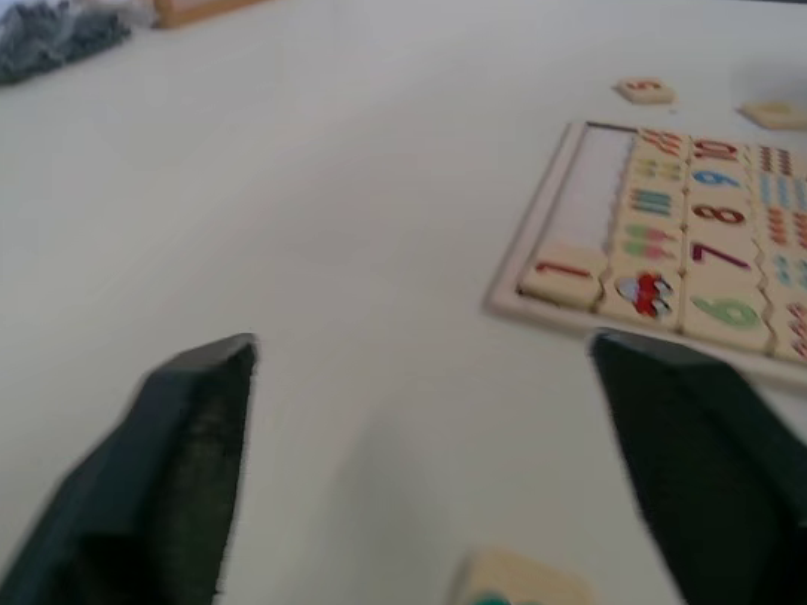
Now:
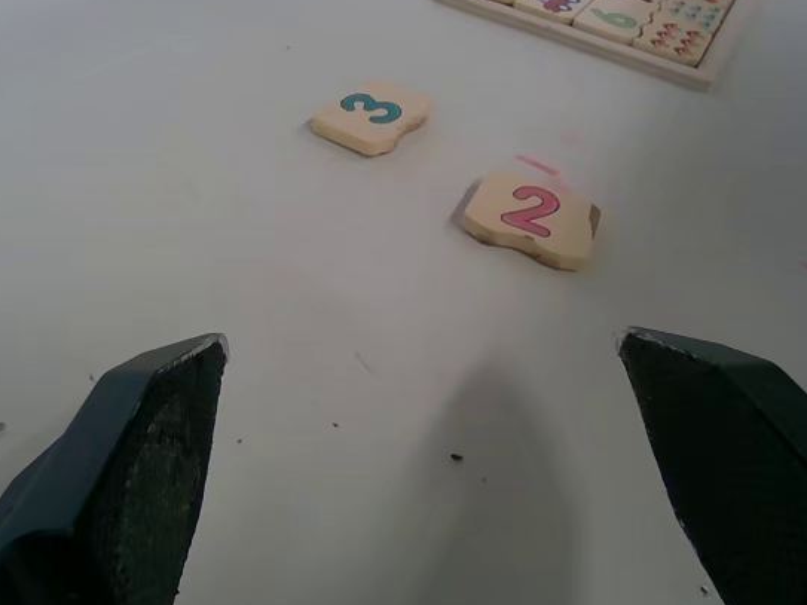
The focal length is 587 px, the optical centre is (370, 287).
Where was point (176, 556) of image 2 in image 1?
on the gripper
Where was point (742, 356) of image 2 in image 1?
on the gripper
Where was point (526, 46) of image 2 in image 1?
hidden
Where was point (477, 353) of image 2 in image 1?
out of view
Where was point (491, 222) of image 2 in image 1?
out of view
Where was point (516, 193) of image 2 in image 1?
out of view
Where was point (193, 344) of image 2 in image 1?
on the gripper
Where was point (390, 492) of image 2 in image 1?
out of view
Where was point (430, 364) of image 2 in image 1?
out of view
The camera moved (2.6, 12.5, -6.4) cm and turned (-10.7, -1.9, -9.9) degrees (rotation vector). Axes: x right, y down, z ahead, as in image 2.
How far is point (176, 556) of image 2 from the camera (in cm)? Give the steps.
Match in image 1: it moves with the camera, so can't triangulate
Estimated depth ≈ 7.6 cm
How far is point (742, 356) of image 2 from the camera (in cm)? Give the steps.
Match in image 1: it moves with the camera, so can't triangulate
Estimated depth ≈ 7.9 cm
